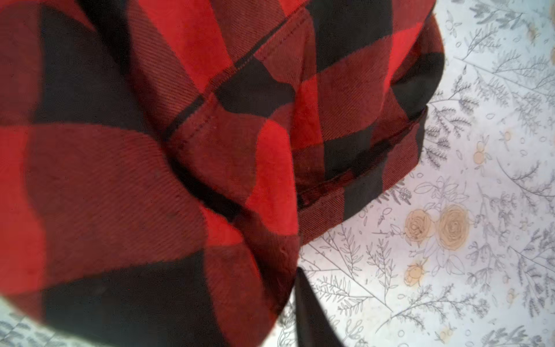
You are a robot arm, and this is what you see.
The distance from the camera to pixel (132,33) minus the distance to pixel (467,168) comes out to -103 mm.
